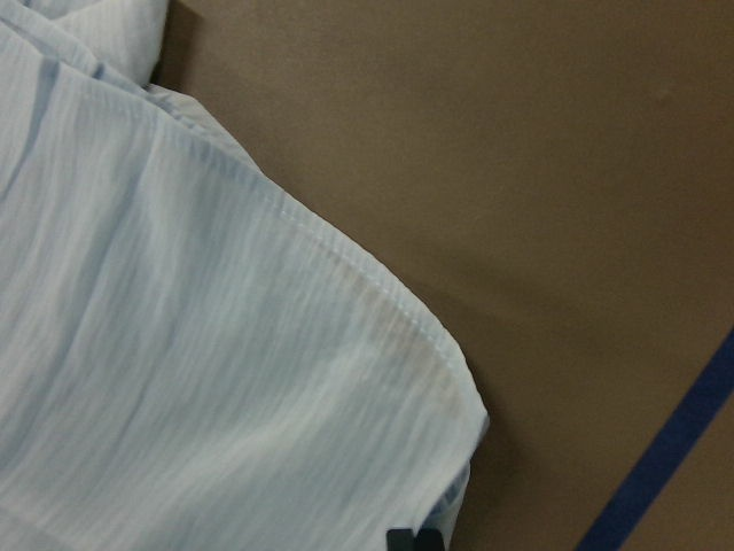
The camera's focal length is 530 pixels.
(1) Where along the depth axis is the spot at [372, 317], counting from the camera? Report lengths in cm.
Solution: 17.4 centimeters.
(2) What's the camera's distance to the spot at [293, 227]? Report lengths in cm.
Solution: 18.2 centimeters.
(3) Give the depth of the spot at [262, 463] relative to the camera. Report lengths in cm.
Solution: 17.4 centimeters.
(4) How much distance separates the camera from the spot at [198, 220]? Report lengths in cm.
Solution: 18.7 centimeters.
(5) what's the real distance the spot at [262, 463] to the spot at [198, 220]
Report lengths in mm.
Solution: 85 millimeters.
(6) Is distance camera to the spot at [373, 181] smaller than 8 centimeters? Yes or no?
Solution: No.
